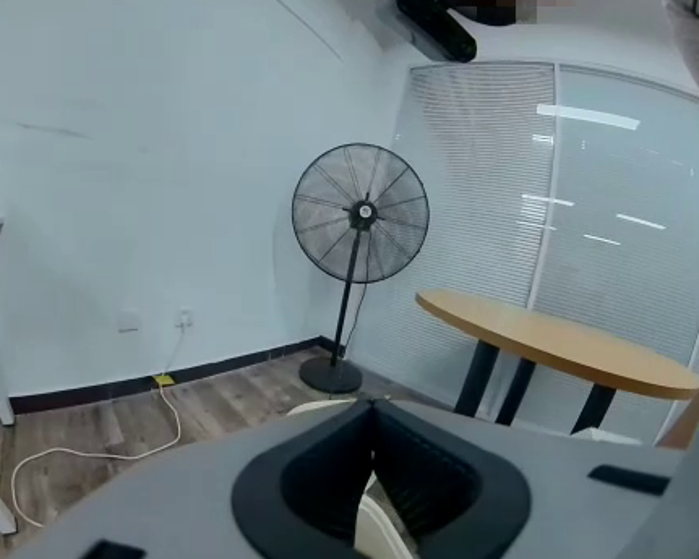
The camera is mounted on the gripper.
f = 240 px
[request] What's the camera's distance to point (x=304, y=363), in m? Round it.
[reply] Depth: 1.6 m.
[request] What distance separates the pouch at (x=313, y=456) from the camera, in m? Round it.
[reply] I can't find the pouch in this picture.
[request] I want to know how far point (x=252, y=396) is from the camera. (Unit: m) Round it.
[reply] Its depth is about 1.2 m.
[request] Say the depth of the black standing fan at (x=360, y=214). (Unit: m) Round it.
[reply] The depth is 1.4 m.
